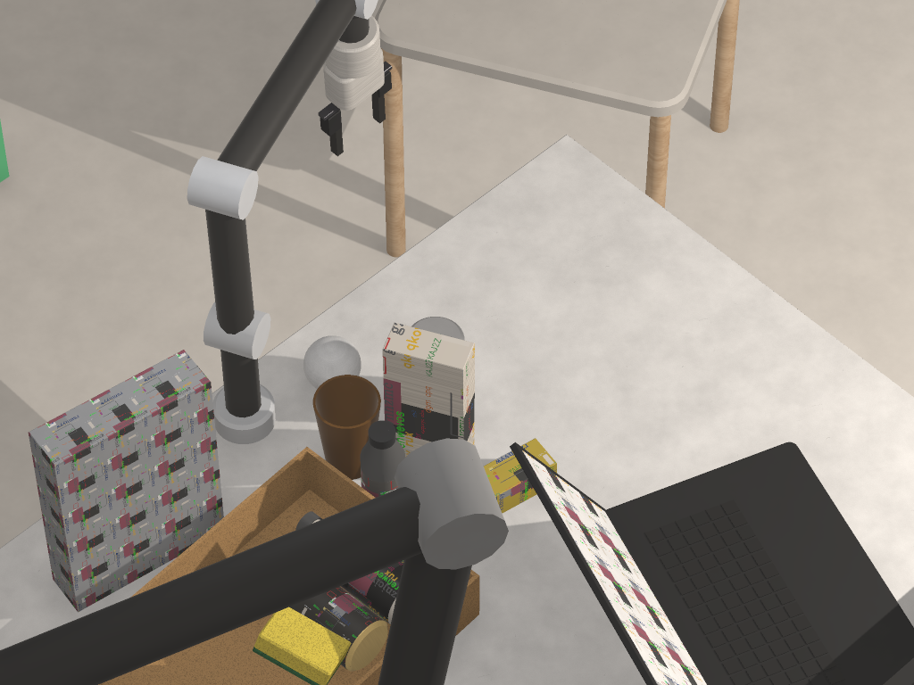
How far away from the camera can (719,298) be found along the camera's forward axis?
4.033 metres

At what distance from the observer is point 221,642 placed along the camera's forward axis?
3.729 meters

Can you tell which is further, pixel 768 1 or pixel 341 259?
pixel 768 1

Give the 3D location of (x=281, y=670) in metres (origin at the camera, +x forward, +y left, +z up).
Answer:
(3.706, 0.191, -0.357)

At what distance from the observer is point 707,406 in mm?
3933

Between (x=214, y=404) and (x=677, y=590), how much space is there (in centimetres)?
57.4

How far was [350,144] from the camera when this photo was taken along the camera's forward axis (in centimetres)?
507.7

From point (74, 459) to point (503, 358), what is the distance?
62.8 cm

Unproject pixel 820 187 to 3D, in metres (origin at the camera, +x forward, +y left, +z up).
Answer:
(5.021, -0.536, 0.228)

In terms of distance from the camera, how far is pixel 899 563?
12.454 ft

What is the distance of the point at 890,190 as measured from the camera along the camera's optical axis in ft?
16.462

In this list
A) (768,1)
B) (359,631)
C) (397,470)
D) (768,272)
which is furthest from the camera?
(768,1)

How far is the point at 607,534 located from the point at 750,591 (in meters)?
0.171

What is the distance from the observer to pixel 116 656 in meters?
3.062

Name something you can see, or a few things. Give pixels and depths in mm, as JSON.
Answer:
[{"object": "ball", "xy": [330, 359], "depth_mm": 3897}, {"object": "sponge", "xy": [302, 647], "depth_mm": 3620}]

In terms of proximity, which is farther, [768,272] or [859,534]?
[768,272]

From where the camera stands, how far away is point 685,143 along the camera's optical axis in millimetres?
5076

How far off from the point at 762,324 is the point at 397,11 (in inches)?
33.82
